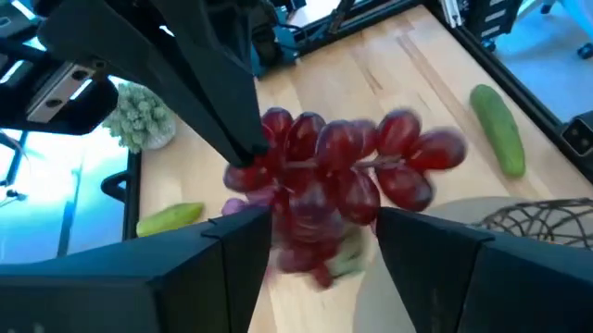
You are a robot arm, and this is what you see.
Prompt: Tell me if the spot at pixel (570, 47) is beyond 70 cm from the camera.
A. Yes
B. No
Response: A.

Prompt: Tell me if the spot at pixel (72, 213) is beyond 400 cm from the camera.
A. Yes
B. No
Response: B.

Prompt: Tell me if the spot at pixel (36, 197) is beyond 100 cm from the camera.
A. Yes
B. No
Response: A.

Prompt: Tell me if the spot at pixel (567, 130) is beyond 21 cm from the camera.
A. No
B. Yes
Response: B.

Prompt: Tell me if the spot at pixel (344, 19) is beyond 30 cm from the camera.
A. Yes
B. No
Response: A.

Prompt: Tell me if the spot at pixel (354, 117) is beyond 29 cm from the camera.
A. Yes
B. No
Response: A.

